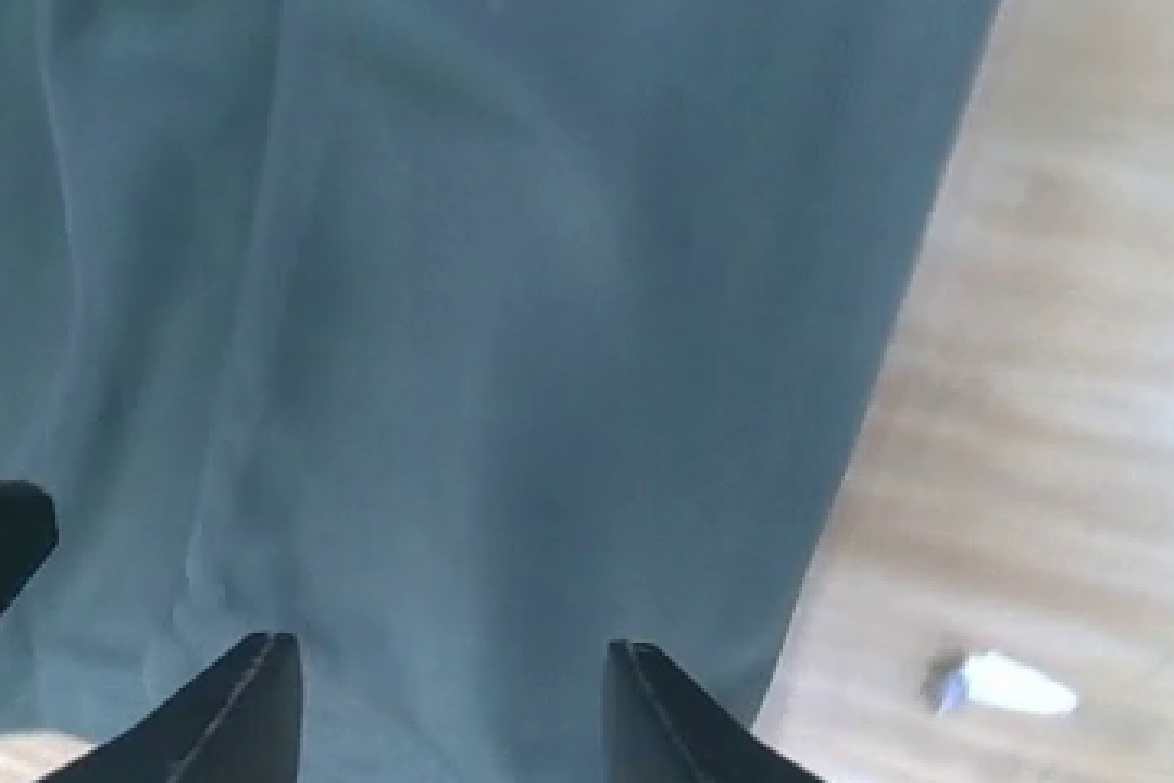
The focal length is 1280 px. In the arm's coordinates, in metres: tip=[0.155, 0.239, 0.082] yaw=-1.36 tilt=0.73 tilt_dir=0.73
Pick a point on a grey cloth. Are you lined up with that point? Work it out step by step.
Grey cloth: pixel (432, 132)
Spot straight below the gripper: (611, 547)
Offset right in the picture ≈ -0.031 m
Offset up in the picture ≈ 0.064 m
Picture right, in the arm's axes = (cos(yaw), sin(yaw)) = (cos(-1.36), sin(-1.36)) = (0.209, -0.978)
Picture up, in the arm's axes = (-sin(yaw), cos(yaw)) = (0.978, 0.209)
Move = offset right · picture right + offset up · picture up = -0.031 · (0.209, -0.978) + 0.064 · (0.978, 0.209) = (0.056, 0.044) m
New position = tip + move = (0.155, 0.239) + (0.056, 0.044) = (0.211, 0.283) m
Length of the move = √(0.056² + 0.044²) = 0.071 m
Lined up (within 0.02 m)? 0.071 ≥ 0.02, so no
